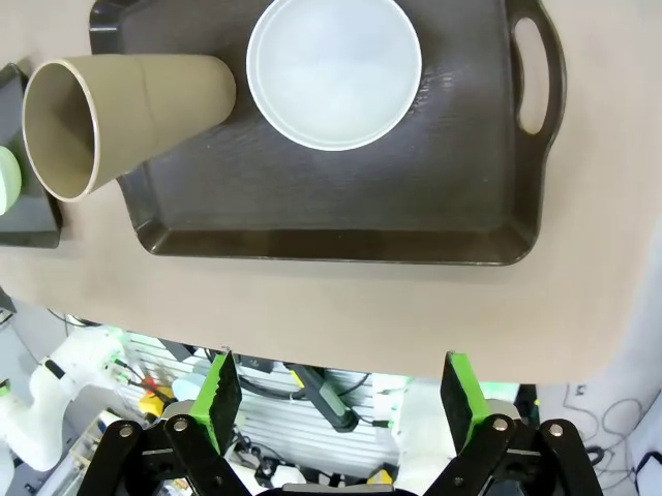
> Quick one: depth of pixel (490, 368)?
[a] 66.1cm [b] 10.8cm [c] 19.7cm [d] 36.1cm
d
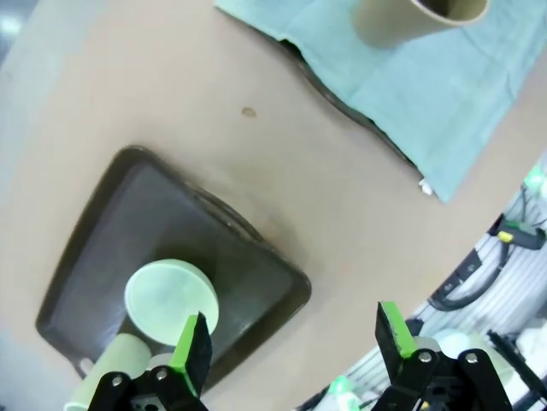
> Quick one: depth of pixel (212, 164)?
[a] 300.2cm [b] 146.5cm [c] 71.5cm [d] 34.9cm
d
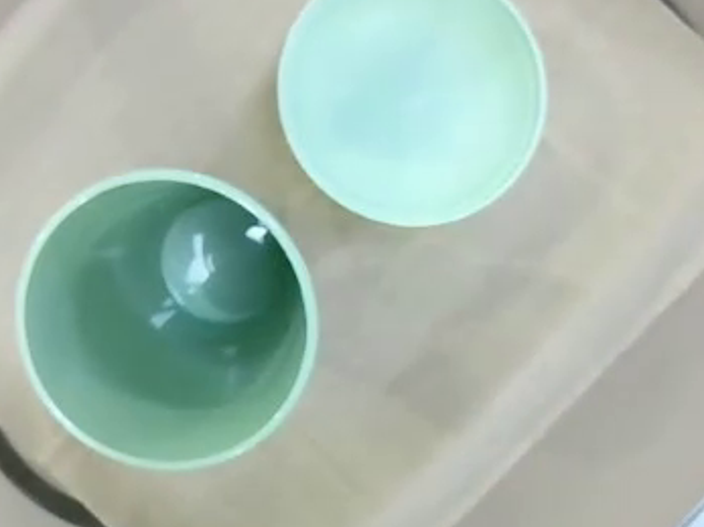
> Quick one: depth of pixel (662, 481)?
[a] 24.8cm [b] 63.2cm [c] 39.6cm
c
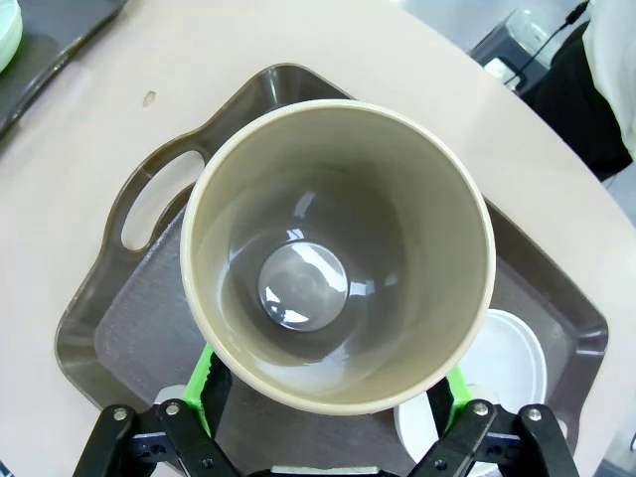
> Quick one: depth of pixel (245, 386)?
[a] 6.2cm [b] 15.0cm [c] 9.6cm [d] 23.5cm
d
